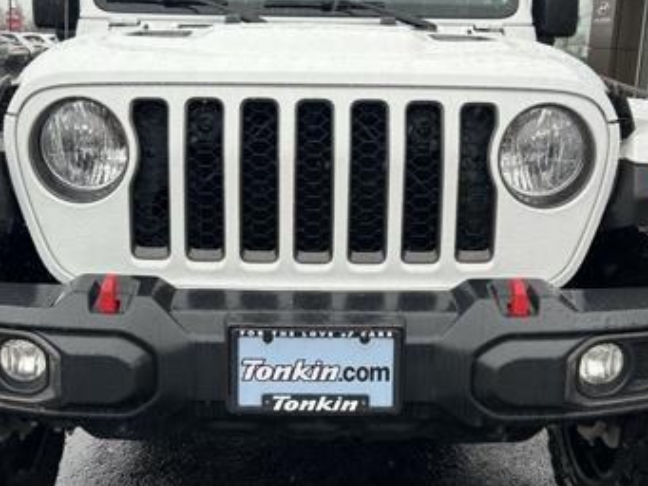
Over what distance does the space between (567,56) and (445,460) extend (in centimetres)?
156

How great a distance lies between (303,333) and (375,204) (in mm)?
391

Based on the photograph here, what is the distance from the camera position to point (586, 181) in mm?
2370

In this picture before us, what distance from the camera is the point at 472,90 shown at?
2.28 meters

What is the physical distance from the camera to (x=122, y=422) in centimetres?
218

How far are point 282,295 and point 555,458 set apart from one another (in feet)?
4.66

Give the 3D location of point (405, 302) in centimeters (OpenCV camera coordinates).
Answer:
(18, 13, 224)

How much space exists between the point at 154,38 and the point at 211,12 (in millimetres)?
767

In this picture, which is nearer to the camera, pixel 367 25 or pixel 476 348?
pixel 476 348

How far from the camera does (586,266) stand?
8.87 ft

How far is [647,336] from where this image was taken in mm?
2194

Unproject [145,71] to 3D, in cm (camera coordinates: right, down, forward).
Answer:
(-41, -39, 225)

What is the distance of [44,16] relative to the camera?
12.1ft

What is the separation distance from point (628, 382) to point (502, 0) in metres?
1.95

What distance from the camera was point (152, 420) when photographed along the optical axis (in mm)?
2188

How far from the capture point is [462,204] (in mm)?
2361

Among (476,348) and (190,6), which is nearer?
(476,348)

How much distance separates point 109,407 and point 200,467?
56.4 inches

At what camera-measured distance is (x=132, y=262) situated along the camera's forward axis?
2.32m

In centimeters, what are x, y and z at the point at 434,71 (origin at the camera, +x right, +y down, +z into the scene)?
(25, -39, 230)
